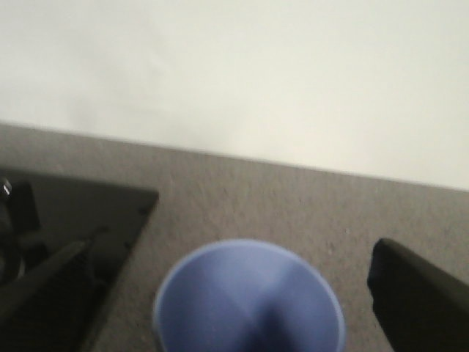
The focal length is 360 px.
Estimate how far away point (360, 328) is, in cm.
27.6
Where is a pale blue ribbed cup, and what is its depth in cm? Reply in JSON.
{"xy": [239, 295], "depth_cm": 19.9}
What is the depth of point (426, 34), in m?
0.383
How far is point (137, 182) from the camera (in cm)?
40.6
